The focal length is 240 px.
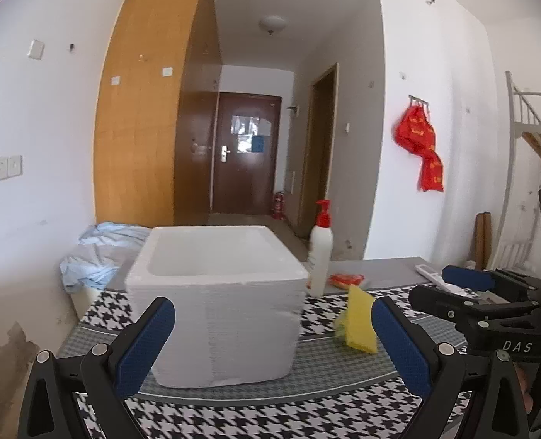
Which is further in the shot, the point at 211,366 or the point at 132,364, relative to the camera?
the point at 211,366

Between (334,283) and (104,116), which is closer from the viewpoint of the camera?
(334,283)

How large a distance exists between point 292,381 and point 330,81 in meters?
2.687

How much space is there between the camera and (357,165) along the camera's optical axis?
1.693 m

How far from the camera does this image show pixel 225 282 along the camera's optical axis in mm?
204

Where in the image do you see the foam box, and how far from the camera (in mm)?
(216, 308), 207 mm

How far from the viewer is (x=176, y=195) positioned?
146.0cm

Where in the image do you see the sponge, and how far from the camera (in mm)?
(358, 323), 329 mm

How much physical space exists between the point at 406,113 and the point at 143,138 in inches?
66.26

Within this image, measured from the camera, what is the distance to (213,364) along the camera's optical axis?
0.226 meters

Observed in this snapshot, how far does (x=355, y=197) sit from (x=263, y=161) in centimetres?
243.1

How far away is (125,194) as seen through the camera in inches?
51.54

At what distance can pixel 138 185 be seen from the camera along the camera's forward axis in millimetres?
1310

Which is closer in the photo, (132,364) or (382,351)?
(132,364)

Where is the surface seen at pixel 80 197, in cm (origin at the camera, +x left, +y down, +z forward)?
(114.8, -14.9, 109.9)

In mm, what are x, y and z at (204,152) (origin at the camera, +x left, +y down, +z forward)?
(785, -802, 2695)

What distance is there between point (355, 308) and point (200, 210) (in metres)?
2.489

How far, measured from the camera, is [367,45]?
1376mm

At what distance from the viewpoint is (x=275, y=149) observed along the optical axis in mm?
3853
